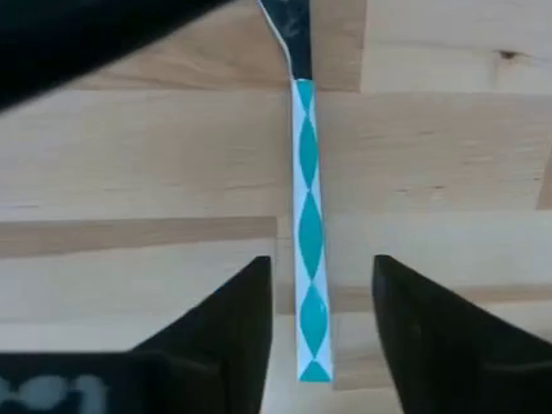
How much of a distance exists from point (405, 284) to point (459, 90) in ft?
0.277

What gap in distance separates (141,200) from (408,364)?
0.342ft

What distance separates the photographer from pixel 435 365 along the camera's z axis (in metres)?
0.073

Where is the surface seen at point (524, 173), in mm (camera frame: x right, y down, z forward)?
(94, -13, 154)

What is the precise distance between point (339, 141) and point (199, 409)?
11.4cm

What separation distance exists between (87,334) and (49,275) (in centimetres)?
3.0

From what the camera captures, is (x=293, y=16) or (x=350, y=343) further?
(x=350, y=343)

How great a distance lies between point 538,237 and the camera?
0.546ft

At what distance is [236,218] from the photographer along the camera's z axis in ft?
0.505

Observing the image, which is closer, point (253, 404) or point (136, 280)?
point (253, 404)

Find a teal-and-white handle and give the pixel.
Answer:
(307, 212)

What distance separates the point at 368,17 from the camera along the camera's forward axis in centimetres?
12.7

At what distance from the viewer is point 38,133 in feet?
0.448

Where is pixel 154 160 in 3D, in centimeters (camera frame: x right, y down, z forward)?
(-4.1, -1.6, 14.3)

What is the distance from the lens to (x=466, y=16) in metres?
0.129

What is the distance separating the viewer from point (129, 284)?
163mm

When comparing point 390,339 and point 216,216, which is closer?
point 390,339

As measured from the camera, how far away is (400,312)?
0.282 ft
